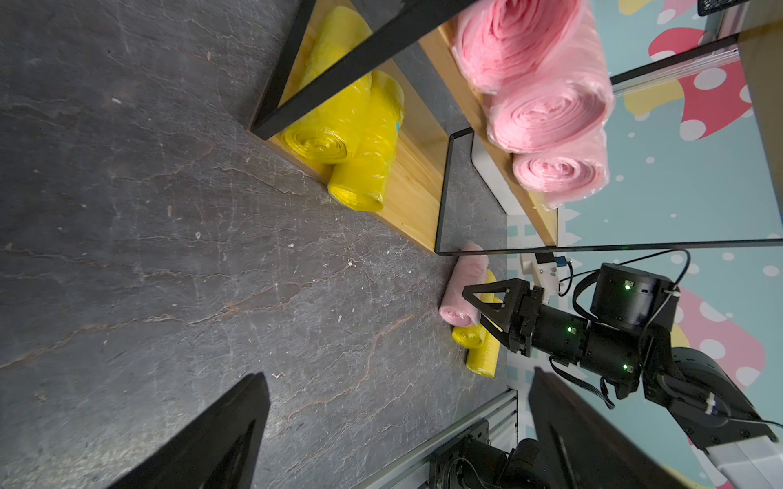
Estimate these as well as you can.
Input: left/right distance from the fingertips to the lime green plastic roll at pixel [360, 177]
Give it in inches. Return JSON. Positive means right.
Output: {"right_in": -1.2}
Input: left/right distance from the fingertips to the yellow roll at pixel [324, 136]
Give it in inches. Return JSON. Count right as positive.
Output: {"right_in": -2.2}
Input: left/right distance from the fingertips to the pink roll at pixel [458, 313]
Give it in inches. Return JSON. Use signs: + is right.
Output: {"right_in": 3.8}
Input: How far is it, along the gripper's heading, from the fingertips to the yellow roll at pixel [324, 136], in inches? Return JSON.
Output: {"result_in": 6.6}
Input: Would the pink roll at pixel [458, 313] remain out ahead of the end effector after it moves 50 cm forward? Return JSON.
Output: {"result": false}
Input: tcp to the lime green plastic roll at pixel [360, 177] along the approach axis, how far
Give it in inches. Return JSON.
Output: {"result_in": 7.2}
